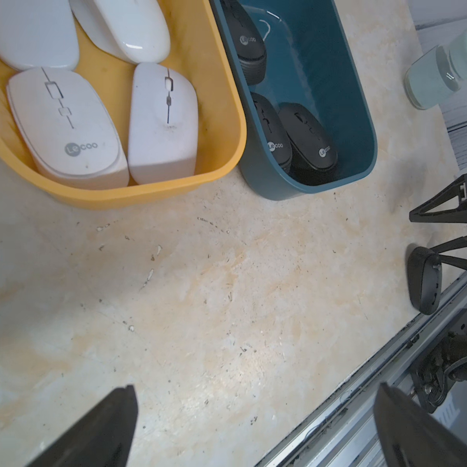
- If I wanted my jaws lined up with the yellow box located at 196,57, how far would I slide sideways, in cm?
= left by 4.5
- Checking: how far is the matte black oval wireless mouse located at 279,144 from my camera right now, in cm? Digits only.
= 27.3
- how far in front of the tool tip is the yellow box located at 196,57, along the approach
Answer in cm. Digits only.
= 21.8
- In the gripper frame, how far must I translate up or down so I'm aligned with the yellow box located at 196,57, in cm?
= up by 12.3
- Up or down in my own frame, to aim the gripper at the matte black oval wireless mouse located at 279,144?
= up
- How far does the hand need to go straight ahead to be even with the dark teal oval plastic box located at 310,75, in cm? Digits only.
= 32.4
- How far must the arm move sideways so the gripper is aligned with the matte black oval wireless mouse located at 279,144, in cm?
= right by 3.4
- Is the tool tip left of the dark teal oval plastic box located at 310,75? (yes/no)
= Yes
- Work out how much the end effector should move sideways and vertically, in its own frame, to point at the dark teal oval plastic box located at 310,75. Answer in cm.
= right by 8.1, then up by 11.8
